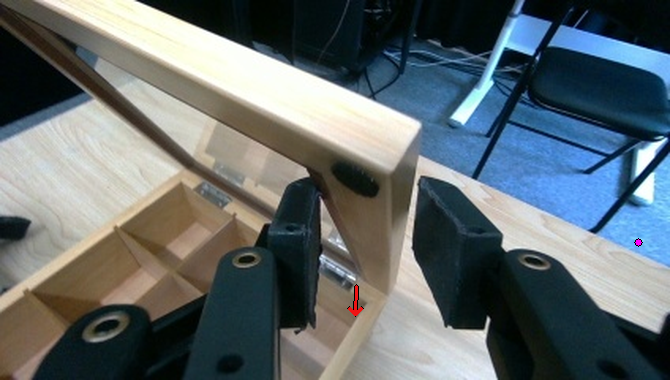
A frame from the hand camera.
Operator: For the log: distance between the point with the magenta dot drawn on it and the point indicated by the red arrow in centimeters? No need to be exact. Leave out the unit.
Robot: 136
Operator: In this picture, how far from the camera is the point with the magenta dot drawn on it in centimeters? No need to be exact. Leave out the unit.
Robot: 117
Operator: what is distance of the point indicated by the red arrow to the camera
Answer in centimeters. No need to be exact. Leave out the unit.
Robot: 29
